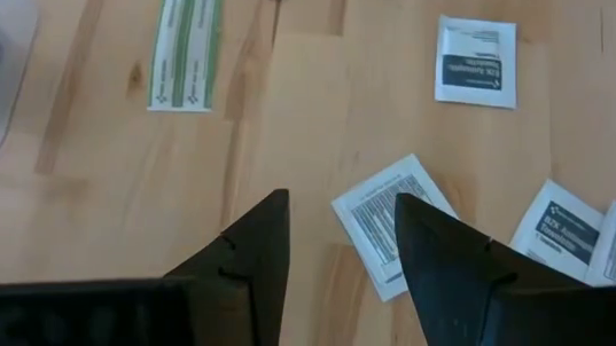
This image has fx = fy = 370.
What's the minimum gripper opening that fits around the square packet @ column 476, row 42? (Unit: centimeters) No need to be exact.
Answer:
5
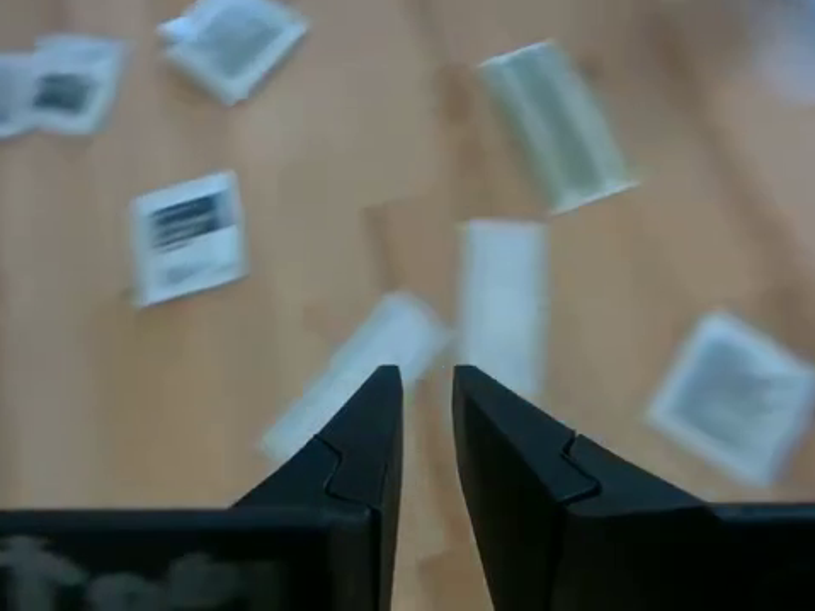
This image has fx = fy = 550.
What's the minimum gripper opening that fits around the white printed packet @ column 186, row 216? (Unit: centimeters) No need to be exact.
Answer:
5
